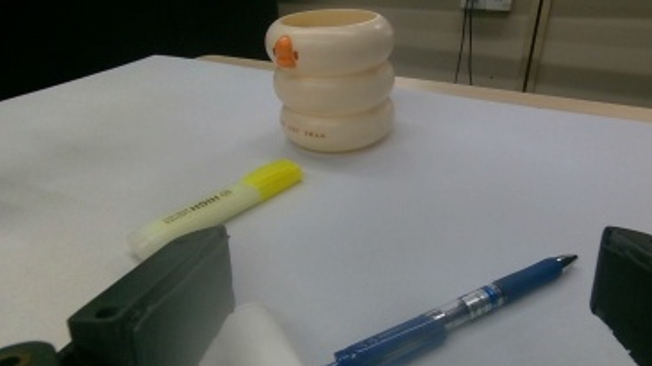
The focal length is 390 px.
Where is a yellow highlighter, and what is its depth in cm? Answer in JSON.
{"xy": [265, 183], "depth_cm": 27.4}
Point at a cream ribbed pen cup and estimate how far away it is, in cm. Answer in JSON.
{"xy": [327, 43], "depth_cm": 27.2}
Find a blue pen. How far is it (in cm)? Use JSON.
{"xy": [386, 350], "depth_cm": 16.6}
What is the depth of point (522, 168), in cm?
29.9
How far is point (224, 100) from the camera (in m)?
0.44
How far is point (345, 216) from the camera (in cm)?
25.6
